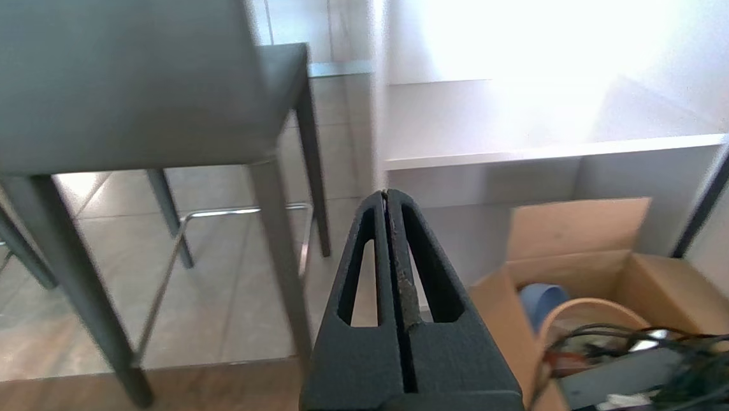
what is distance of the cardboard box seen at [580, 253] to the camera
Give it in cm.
About 72.3 centimetres.
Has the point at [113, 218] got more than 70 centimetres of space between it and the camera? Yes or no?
Yes.
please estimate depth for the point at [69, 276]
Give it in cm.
About 58.4 centimetres.
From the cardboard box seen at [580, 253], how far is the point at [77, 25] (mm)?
About 790 millimetres.
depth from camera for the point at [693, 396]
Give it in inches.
About 17.7 inches.
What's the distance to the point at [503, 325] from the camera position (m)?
About 0.655 metres.
